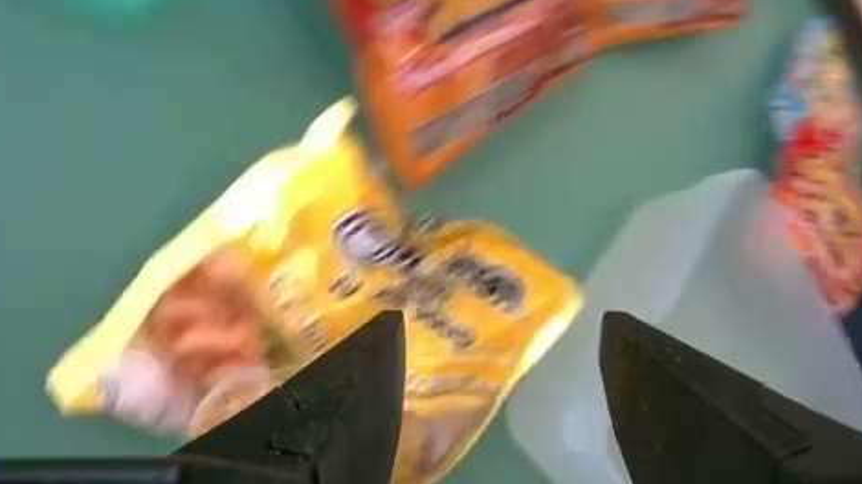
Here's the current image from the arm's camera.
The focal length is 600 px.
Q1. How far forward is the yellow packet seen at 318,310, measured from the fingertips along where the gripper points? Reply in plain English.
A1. Measured along the approach axis, the fingertips are short of the yellow packet seen at 318,310 by 6.3 centimeters.

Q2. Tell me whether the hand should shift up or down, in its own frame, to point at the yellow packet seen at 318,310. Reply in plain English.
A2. For pointing at the yellow packet seen at 318,310, the required vertical shift in the gripper frame is down.

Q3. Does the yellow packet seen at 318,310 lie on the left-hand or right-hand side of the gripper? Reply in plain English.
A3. Relative to the gripper, the yellow packet seen at 318,310 is on the left.

